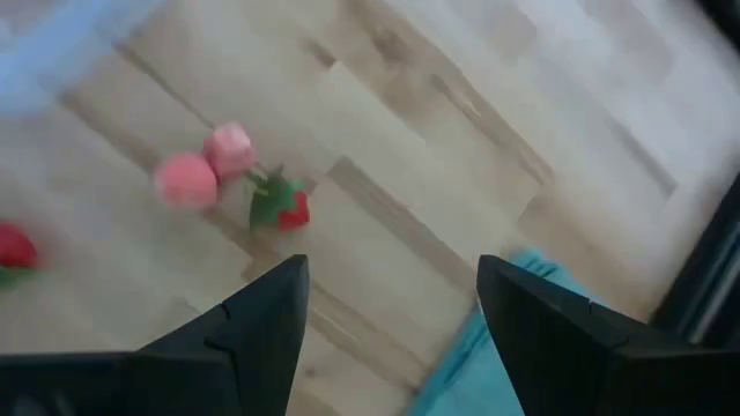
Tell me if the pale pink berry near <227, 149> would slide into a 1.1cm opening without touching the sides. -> no
